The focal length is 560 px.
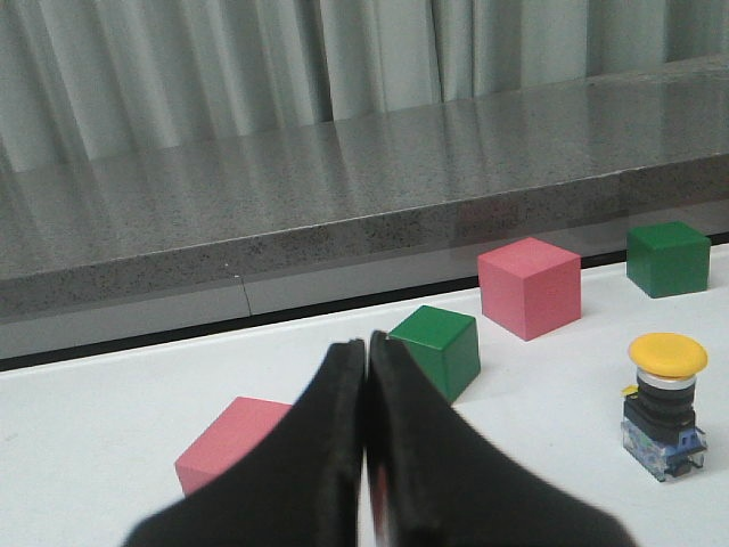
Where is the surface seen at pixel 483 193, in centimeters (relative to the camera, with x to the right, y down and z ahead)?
(11.2, -5.4, 53.2)

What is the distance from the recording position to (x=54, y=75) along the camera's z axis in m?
0.992

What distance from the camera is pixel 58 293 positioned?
52.2 cm

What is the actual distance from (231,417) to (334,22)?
901 millimetres

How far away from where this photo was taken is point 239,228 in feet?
1.775

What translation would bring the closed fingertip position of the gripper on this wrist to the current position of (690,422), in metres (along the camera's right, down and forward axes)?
(0.180, 0.062, 0.196)

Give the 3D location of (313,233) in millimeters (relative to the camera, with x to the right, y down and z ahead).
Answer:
(-48, -16, 522)

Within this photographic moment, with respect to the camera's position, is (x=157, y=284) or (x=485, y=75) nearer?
(x=157, y=284)

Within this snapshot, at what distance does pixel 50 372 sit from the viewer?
0.528 meters

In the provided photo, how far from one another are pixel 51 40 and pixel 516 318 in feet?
2.976

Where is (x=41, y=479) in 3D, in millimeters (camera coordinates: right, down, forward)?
(-228, 161, 399)

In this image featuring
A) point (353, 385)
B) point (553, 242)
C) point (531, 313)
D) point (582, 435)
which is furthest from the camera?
point (553, 242)

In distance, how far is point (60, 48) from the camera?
3.129 ft

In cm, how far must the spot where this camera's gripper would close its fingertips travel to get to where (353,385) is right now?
2.7

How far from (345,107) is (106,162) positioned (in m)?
0.456

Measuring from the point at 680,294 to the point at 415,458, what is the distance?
50.0 centimetres

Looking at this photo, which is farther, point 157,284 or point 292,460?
point 157,284

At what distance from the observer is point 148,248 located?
527 mm

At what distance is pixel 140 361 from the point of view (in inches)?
20.61

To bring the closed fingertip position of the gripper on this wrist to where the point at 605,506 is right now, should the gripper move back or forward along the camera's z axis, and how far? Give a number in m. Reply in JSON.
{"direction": "forward", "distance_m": 0.198}

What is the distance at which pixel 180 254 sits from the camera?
1.697ft

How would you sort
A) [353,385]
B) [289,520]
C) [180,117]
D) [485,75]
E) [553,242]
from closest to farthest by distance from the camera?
[289,520] < [353,385] < [553,242] < [180,117] < [485,75]

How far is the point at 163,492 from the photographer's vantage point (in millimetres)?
371

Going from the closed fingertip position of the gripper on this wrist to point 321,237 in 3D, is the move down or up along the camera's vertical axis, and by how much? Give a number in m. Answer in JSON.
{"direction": "up", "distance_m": 0.045}

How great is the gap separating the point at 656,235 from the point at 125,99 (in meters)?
0.911

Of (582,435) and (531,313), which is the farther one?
(531,313)

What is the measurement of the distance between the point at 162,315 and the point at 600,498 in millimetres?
408
